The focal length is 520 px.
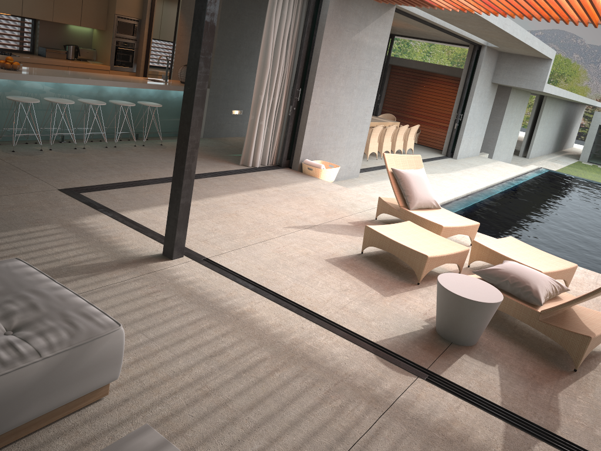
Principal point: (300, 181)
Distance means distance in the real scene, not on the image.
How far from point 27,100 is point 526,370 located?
6168 mm

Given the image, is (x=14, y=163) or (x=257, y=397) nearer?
(x=257, y=397)

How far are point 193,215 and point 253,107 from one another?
2796 mm

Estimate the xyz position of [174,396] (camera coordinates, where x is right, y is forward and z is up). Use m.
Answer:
(-0.64, 2.63, -1.09)

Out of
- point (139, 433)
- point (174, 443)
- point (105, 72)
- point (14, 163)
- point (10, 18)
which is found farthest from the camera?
point (105, 72)

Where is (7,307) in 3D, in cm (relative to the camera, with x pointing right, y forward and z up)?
(-136, 241, -58)

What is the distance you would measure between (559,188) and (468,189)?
4007mm

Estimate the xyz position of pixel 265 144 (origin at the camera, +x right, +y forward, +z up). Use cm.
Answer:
(-54, 807, 59)

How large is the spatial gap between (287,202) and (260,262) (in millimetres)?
2025

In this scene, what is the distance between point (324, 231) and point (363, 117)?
4401 millimetres

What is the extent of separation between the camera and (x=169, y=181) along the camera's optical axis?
20.9ft

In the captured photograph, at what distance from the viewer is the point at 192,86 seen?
3876mm

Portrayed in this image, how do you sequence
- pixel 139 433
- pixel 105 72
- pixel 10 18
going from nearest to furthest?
pixel 139 433 → pixel 10 18 → pixel 105 72

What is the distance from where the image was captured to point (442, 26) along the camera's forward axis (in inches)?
453

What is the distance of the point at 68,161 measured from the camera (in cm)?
636

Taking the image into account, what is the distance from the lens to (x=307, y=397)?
282cm

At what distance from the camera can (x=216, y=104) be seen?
9.48 m

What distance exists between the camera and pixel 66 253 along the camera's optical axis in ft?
12.9

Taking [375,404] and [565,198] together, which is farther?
[565,198]

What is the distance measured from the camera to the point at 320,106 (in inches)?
328

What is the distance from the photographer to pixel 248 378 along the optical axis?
9.47 ft

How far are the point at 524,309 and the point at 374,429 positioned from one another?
1.86 meters

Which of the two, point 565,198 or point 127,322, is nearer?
point 127,322
